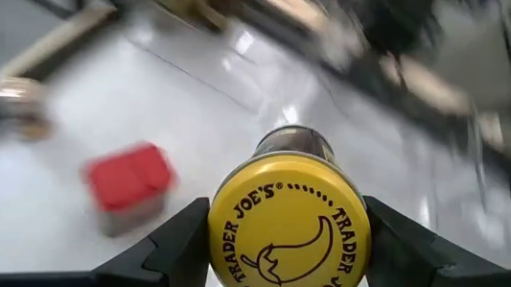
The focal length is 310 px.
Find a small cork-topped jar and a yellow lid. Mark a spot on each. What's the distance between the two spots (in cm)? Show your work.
Small cork-topped jar: at (17, 94), depth ≈ 28.4 cm
Yellow lid: at (290, 226), depth ≈ 8.5 cm
Gap in the image plane ≈ 24.1 cm
Depth gap = 28.4 − 8.5 = 19.9 cm
Total distance = √(gap in the image plane² + depth gap²) = √(24.1² + 19.9²) = 31.3 cm
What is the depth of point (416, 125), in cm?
56.4
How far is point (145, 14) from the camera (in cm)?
45.6
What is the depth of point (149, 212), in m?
0.300
